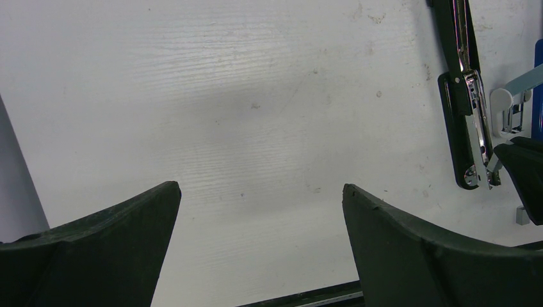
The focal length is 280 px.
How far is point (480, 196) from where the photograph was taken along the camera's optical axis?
1.185ft

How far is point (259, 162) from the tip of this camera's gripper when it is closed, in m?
0.154

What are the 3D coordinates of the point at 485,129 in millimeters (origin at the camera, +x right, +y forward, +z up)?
(239, 304, 30)

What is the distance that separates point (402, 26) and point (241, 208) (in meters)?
0.261

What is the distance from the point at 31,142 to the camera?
26.2 centimetres

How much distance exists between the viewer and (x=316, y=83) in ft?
0.953

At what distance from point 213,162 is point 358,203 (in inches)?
7.82

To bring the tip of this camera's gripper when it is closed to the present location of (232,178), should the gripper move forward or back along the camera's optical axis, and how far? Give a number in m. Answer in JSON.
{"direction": "forward", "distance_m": 0.153}

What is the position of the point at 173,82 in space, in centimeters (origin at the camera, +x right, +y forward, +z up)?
(-9.3, 26.8, 7.2)

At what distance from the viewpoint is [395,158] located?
327 millimetres

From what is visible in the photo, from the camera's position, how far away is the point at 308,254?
1.125 feet

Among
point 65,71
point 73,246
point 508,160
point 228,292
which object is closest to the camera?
point 73,246

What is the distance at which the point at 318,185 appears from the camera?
1.053ft

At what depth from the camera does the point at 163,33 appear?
25.6 cm

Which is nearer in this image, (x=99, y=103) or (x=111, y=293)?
(x=111, y=293)

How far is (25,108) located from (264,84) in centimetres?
22.5

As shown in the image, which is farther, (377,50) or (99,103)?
(377,50)

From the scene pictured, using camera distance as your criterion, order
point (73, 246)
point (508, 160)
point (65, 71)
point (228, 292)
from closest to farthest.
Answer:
1. point (73, 246)
2. point (65, 71)
3. point (508, 160)
4. point (228, 292)

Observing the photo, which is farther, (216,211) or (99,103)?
(216,211)

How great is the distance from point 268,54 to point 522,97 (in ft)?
0.956

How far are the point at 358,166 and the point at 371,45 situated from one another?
13.2cm

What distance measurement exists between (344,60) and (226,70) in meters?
0.123

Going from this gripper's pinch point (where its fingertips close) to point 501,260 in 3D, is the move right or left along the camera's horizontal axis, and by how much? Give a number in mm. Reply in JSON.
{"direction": "right", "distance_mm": 45}

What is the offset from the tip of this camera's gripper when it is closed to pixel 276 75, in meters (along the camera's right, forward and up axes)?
(0.012, 0.133, 0.100)

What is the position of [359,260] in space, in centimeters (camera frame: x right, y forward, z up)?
(3.9, 12.0, -4.5)

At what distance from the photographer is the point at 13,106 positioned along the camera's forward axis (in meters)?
0.252

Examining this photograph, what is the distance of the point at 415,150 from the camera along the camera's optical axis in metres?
0.329
